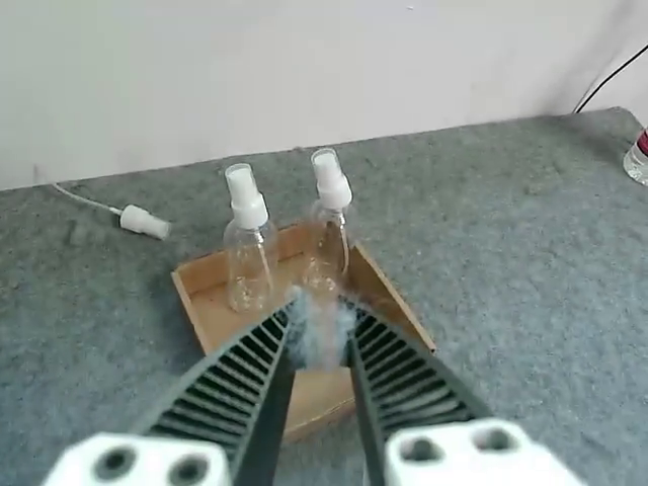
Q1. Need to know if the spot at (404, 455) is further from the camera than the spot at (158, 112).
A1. nope

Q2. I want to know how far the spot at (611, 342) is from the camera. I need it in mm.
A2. 413 mm

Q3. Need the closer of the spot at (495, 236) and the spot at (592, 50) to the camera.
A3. the spot at (495, 236)

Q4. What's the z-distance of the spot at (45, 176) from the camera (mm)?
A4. 449 mm

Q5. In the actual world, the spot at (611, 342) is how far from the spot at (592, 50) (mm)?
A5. 391 mm

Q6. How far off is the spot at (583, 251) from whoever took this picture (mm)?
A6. 481 mm

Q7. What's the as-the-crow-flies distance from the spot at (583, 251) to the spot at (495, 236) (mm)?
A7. 93 mm

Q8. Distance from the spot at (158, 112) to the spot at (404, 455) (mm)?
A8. 437 mm

